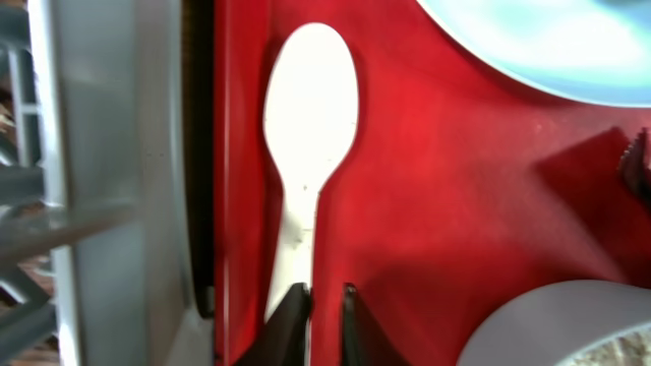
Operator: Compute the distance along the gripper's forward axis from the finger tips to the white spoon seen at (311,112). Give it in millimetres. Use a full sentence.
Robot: The approach-axis offset between the TCP and the white spoon is 38mm.
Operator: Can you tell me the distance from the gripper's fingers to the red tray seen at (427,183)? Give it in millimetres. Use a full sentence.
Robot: The distance from the fingertips to the red tray is 63mm.
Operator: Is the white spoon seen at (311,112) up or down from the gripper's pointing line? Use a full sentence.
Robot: In the gripper's own frame, pointing straight at the white spoon seen at (311,112) requires the gripper to move up.
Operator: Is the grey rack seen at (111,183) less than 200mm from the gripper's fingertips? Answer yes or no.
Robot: yes
